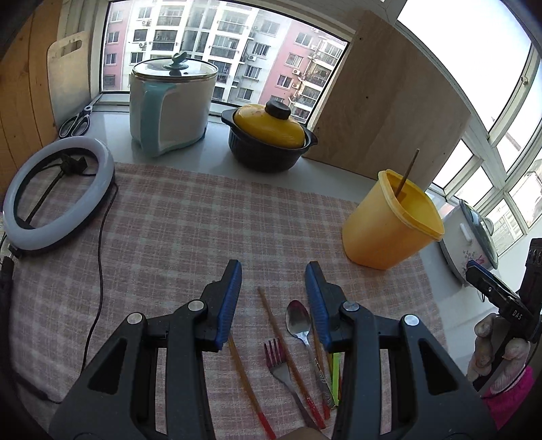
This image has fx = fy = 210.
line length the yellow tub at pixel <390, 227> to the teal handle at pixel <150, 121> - 0.38 m
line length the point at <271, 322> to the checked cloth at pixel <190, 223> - 0.17 m
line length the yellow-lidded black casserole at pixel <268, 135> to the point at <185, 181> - 0.16 m
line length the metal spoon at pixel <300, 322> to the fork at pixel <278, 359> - 0.06 m
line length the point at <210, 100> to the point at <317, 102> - 0.27 m
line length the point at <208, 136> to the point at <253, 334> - 0.39 m
